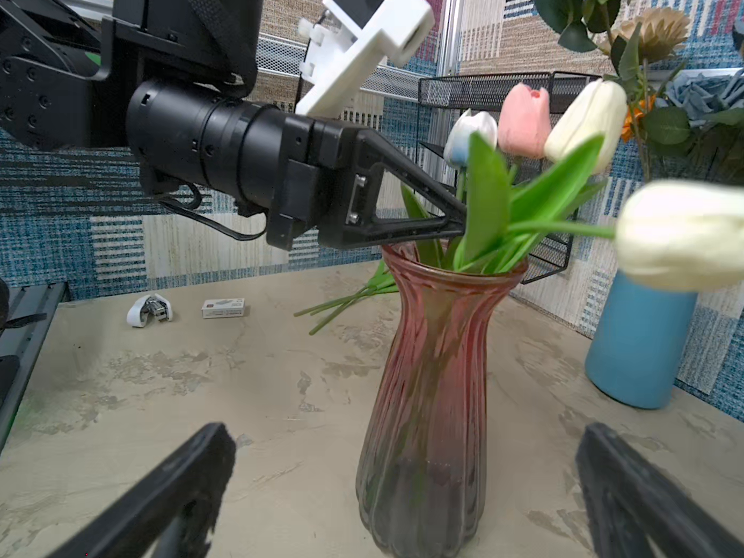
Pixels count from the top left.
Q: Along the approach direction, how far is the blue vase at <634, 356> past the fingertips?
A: approx. 26.8 cm
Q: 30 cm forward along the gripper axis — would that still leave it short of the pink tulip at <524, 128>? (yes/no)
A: no
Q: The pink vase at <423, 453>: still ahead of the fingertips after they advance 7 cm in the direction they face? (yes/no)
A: yes
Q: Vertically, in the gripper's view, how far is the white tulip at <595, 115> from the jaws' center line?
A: 5.8 cm up
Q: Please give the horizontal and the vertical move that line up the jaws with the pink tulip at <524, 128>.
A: 8.0 cm right, then 4.3 cm up
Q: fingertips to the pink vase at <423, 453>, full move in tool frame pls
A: 1.5 cm right, then 14.4 cm down, then 9.8 cm forward
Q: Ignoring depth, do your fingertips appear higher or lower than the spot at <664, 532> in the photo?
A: higher
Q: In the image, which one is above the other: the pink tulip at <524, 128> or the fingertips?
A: the pink tulip at <524, 128>
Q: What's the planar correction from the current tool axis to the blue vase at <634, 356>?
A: 28.1 cm right, then 22.6 cm down
